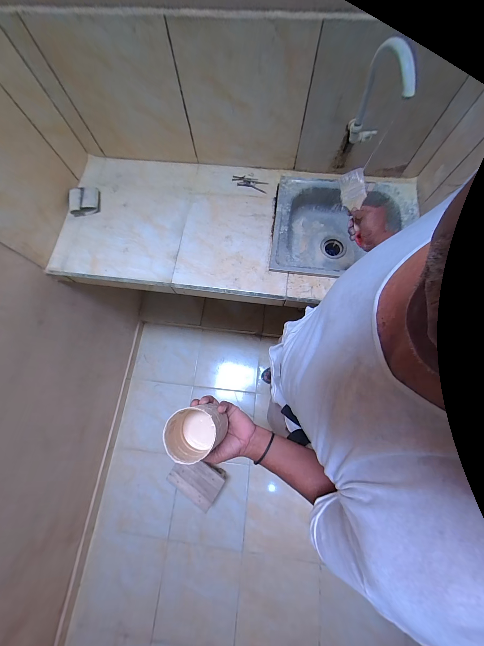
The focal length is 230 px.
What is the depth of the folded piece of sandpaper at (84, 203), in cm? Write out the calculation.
Endpoints: (68, 202), (100, 202)
True size ≈ 12.7 cm
Size in pixels = 100 − 68 = 32 px
Depth = focal length × true size ÷ size in pixels = 230 × 12.7 ÷ 32 = 91.3 cm
